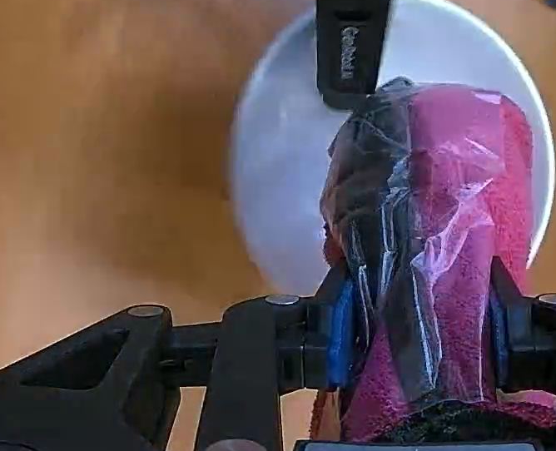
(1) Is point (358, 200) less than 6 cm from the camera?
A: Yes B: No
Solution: B
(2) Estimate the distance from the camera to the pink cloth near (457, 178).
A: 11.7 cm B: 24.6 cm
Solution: A
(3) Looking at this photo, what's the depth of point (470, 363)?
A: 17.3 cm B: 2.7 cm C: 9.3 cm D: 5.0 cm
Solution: C
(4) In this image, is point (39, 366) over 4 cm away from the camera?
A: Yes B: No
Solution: A
